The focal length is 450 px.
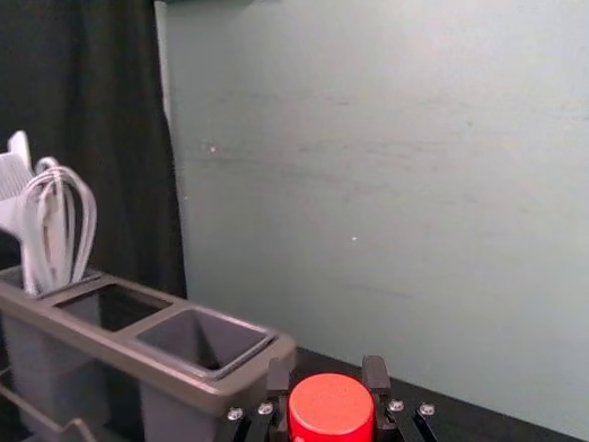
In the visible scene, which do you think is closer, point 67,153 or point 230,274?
point 67,153

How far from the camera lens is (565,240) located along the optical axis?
2.009 feet

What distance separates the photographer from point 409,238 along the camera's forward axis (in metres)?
0.73

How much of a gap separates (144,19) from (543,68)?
0.70 m

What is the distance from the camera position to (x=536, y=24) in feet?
1.86

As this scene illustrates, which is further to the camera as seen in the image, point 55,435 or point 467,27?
point 467,27

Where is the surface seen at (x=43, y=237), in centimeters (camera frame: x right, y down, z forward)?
(-17.4, 1.1, 30.7)

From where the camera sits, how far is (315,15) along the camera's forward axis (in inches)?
28.22

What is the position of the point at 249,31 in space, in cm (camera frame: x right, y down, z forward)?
(-8.0, -34.2, 78.7)

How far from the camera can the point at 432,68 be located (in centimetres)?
64.5

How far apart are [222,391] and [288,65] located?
0.67 metres

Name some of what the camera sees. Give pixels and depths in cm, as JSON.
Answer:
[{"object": "red cap", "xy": [331, 417], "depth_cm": 13.4}, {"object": "dark curtain", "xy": [49, 52], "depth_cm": 78.1}]

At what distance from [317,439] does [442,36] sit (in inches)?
24.84

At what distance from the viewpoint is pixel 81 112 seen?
840 millimetres

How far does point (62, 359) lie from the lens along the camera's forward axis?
306 mm

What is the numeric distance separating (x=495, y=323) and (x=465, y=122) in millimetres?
313

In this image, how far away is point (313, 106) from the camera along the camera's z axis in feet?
2.49

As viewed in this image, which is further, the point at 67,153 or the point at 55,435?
the point at 67,153
